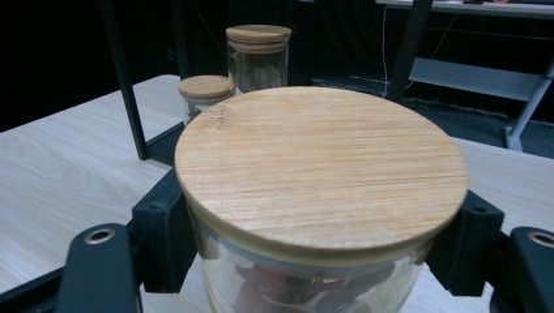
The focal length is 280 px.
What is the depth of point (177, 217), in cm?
7.0
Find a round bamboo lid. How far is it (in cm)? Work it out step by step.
Pixel: (252, 34)
Opposite edges: (226, 34), (290, 34)
Span in pixels = 290 - 226 = 64 px
Physical span: about 6.2 cm
Depth = focal length * physical span / span in pixels = 280 * 6.2 / 64 = 27.1 cm
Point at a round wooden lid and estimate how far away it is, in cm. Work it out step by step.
Pixel: (322, 174)
Opposite edges: (178, 176), (467, 176)
Span in pixels = 467 - 178 = 289 px
Physical span: about 6.7 cm
Depth = focal length * physical span / span in pixels = 280 * 6.7 / 289 = 6.5 cm
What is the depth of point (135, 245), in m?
0.07
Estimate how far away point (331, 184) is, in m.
0.06
